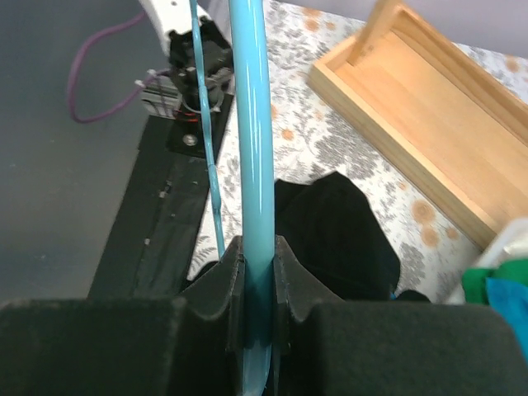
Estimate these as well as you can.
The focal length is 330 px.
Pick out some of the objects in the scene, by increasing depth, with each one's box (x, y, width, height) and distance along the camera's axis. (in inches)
- green cloth: [462, 258, 66, 46], 14.2 in
- white plastic bin: [445, 218, 83, 86], 15.3 in
- black cloth: [275, 172, 154, 130], 15.7 in
- wooden tray: [309, 0, 219, 248], 22.3 in

